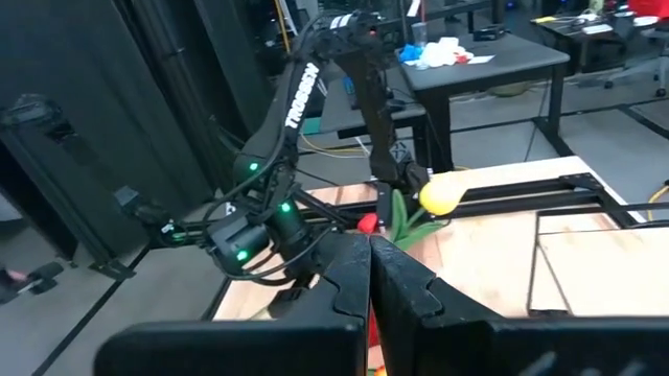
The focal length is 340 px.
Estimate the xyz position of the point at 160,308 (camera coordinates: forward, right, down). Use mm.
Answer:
(1853, -999, 666)

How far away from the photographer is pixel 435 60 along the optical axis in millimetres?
1173

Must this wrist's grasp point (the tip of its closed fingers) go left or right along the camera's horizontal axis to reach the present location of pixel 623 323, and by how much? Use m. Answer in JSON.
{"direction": "right", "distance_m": 0.019}

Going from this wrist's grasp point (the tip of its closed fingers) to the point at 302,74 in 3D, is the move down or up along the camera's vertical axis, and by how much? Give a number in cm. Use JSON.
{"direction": "up", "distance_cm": 17.7}

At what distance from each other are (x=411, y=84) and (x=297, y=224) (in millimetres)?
775

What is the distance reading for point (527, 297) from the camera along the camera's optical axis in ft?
1.672

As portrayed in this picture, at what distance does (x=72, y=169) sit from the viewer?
6.550ft

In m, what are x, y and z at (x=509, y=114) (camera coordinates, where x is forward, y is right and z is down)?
(2.961, 1.479, -0.649)

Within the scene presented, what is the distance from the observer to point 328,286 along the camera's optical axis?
0.069 metres

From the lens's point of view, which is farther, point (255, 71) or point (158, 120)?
point (255, 71)

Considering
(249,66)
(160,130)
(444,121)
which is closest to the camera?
(444,121)

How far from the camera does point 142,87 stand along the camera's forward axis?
7.425 ft

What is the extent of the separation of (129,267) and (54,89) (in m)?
1.157

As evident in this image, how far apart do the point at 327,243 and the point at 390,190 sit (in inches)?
11.13

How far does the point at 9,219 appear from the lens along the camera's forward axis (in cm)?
312.6

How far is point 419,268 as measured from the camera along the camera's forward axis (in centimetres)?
7.8

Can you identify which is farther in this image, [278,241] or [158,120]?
[158,120]

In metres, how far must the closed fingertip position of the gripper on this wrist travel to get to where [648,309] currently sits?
0.346

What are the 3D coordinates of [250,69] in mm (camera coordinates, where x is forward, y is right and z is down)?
(2988, -806, -1052)

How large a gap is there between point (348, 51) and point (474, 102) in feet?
10.599

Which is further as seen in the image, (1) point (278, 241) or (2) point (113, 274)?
(2) point (113, 274)

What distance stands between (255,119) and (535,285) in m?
2.771

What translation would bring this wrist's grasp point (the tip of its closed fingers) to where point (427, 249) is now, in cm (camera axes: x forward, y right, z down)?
(53.8, 15.3, 9.8)

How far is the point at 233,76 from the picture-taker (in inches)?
103.57

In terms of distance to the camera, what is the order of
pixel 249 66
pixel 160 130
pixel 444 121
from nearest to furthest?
pixel 444 121, pixel 160 130, pixel 249 66

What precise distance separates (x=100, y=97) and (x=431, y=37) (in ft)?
6.539

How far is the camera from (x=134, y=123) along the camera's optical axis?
88.46 inches
